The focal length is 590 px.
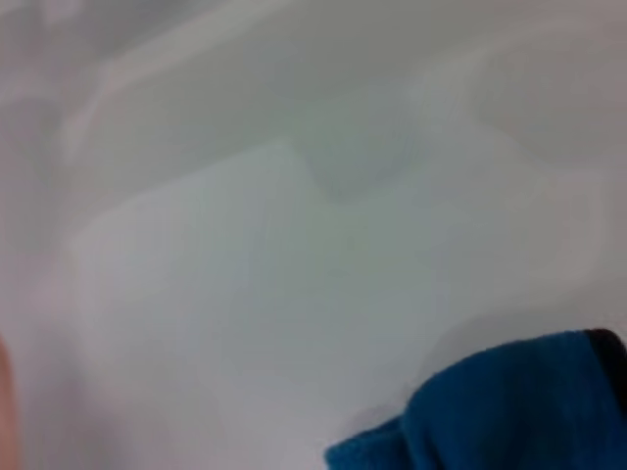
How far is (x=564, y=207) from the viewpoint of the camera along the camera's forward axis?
0.219 metres

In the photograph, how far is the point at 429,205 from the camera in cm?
23.6

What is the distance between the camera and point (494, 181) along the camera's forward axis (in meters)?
0.230

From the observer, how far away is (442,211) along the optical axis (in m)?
0.233

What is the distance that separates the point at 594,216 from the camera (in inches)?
8.44

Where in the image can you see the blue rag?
[509,412]

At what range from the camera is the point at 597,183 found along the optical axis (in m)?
0.218

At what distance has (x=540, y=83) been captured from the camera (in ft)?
0.783

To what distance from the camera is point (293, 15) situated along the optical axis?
29.1 cm
